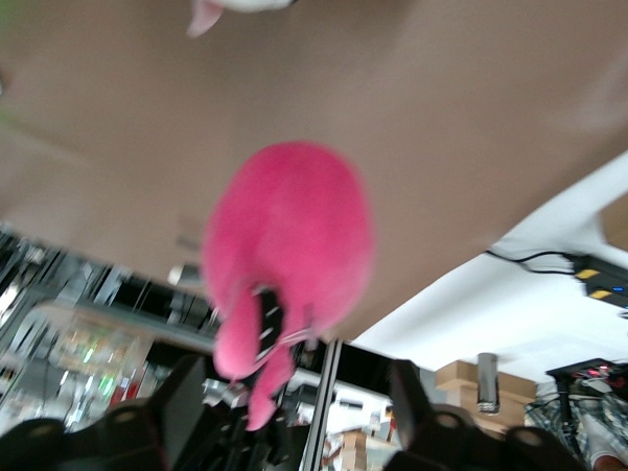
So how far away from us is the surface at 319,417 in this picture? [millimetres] About 1319 millimetres.
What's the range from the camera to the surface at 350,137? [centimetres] About 65 centimetres.
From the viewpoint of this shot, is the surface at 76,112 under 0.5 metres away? No.
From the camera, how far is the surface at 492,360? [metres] About 1.26 metres.
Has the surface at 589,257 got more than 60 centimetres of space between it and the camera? Yes.
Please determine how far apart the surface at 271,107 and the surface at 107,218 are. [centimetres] About 65 centimetres.
